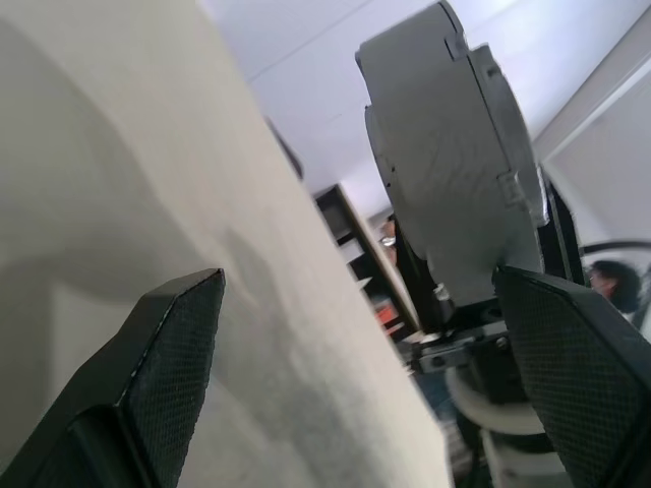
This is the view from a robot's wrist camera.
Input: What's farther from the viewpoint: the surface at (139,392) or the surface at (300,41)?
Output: The surface at (300,41).
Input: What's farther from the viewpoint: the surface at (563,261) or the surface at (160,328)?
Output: The surface at (563,261).
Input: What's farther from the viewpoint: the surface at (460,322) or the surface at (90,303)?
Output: The surface at (460,322).
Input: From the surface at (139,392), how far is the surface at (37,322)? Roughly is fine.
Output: 54 mm.
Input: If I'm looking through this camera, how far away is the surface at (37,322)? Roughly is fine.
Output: 95 mm.
